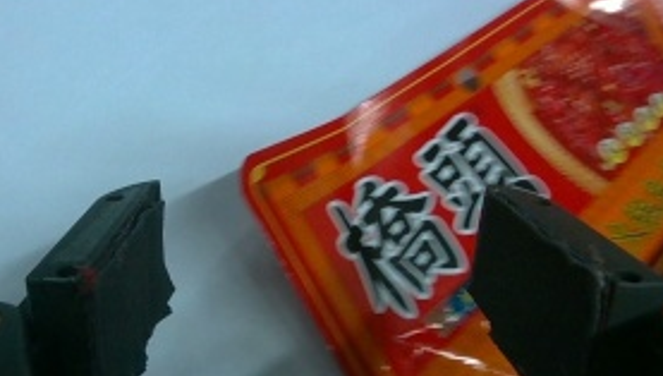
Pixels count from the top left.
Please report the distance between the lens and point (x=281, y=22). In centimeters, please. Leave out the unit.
17.8
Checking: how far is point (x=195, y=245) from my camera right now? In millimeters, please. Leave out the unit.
128
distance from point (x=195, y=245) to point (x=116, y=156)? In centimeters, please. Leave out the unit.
3.3
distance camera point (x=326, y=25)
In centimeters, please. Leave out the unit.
18.4
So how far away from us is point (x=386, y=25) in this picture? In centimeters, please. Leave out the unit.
19.2
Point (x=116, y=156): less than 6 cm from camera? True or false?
false
